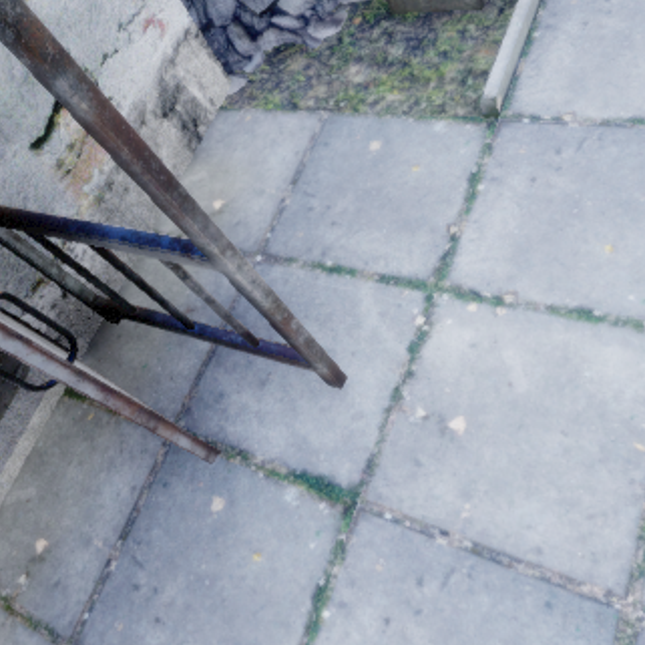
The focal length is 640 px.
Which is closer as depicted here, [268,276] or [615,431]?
[615,431]

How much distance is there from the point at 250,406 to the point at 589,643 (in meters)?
1.61

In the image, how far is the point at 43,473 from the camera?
3.26 metres

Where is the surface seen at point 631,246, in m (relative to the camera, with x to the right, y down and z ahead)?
(1.27, -0.32, 2.69)

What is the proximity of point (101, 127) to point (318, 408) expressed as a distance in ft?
5.59

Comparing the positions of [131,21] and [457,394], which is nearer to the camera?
[457,394]

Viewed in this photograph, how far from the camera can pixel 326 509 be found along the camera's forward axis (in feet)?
8.71

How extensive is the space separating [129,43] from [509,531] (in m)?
2.99

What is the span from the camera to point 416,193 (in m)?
3.21

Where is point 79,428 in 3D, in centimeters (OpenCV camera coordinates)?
(-126, 55, 331)

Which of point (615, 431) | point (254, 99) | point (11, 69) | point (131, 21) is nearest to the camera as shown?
point (615, 431)

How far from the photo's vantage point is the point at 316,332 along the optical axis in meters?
3.05

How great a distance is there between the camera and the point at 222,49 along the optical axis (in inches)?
167

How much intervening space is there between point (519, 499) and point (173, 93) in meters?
2.87

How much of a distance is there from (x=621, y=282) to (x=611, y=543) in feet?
3.35

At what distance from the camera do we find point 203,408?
3.09m

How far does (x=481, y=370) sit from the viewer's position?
2.69 m

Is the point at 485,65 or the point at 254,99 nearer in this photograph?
the point at 485,65

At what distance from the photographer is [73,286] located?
322 centimetres

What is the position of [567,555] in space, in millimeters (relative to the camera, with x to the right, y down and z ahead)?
(844, 803, 2281)

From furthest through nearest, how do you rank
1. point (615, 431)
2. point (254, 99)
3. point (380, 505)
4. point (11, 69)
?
1. point (254, 99)
2. point (11, 69)
3. point (380, 505)
4. point (615, 431)

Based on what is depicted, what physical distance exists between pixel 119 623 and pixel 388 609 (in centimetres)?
118

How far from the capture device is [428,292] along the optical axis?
2935 mm
